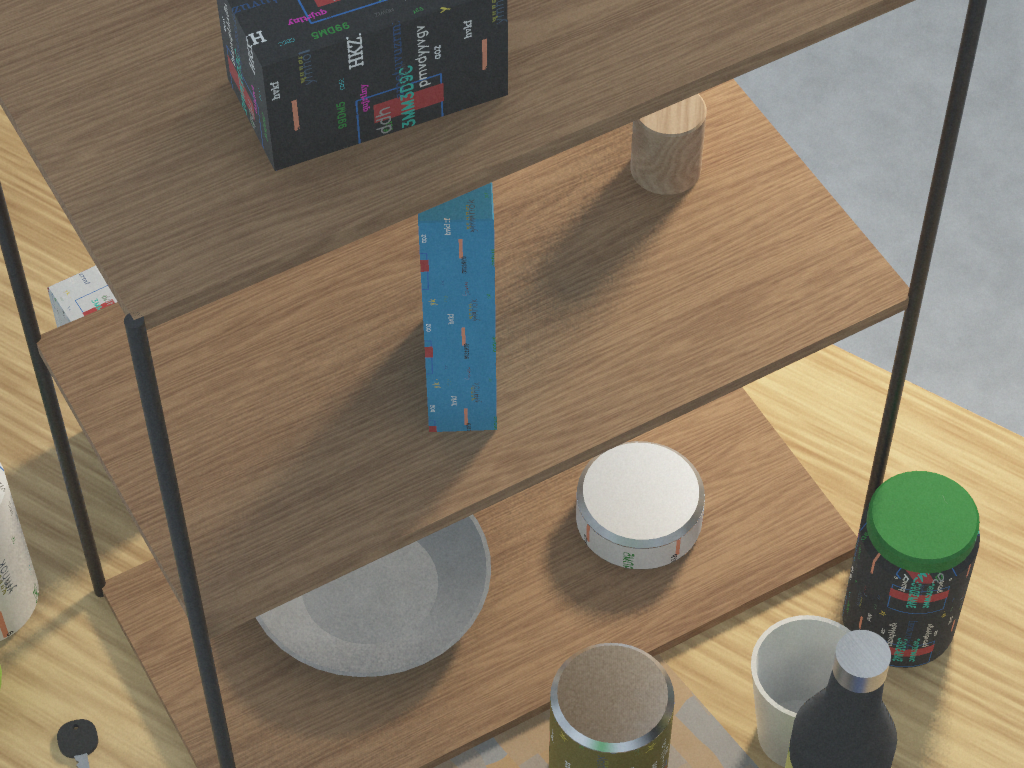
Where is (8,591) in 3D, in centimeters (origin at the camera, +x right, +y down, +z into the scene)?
(-32.2, 13.3, 155.9)

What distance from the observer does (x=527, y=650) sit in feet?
5.186

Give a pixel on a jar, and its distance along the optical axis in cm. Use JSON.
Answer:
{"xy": [913, 565], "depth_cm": 148.4}

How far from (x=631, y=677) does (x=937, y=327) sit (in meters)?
1.386

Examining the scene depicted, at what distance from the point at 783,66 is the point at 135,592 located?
159.5cm

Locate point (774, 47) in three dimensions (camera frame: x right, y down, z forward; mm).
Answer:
(125, -160, 1158)

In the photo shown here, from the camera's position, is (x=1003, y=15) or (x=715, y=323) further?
(x=1003, y=15)

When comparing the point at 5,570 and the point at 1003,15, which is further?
the point at 1003,15

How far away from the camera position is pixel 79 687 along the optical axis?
5.175ft

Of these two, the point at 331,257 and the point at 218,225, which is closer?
the point at 218,225

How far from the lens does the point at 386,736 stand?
5.066 ft

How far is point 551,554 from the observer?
1624 mm

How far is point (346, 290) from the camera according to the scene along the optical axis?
1.413 m

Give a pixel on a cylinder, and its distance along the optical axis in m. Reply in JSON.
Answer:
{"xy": [669, 147], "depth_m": 1.420}

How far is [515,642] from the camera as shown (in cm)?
158.4

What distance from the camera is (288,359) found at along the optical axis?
54.50 inches

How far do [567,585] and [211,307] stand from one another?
34.2 cm

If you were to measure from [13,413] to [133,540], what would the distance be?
0.141 m

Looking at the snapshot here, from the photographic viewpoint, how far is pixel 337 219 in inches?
43.11
